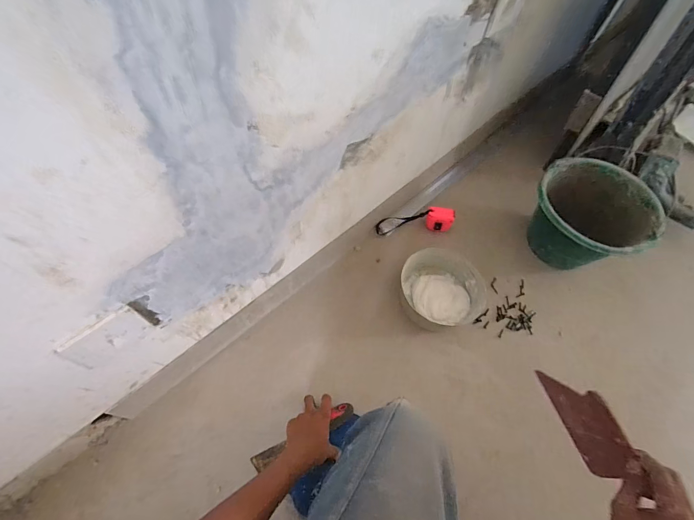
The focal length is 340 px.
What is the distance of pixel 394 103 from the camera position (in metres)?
0.575

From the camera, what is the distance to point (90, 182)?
0.307 metres

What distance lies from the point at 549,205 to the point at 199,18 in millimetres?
758

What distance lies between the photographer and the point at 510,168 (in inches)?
38.57

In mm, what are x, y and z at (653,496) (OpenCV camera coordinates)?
(364, 281, 408)

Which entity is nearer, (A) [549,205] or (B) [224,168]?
(B) [224,168]

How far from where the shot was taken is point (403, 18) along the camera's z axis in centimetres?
44.9

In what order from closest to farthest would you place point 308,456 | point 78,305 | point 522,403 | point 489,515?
1. point 78,305
2. point 308,456
3. point 489,515
4. point 522,403

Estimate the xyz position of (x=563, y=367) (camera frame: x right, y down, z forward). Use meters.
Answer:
(0.484, 0.239, 0.768)

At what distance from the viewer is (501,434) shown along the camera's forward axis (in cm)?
70.8

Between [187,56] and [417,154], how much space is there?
579mm

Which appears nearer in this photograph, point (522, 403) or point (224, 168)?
point (224, 168)

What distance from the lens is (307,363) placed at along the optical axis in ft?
2.412

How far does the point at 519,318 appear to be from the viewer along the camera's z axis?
809mm

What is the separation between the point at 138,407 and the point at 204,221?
449 mm

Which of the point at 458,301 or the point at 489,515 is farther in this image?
the point at 458,301

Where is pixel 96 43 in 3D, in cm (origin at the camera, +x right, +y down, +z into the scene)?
(-17.7, -15.3, 24.3)

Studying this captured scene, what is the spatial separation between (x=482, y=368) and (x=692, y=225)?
762mm

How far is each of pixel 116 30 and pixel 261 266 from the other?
41.2 cm

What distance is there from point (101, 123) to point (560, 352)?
35.81 inches

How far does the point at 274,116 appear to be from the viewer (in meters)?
0.405

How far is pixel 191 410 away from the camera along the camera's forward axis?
2.167ft

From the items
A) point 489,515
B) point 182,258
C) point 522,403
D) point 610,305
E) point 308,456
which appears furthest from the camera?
point 610,305
